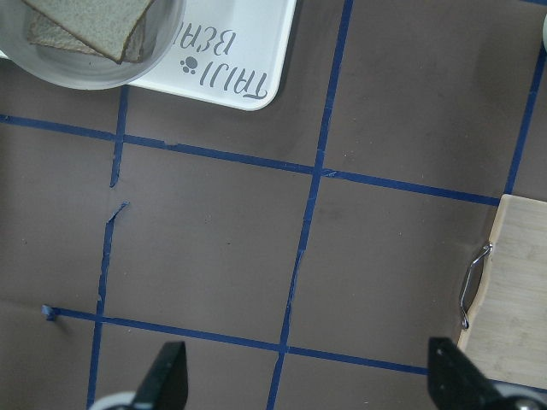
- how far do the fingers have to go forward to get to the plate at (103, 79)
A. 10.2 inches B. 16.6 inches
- A
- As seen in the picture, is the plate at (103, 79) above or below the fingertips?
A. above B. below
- A
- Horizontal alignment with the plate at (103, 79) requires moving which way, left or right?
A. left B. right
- A
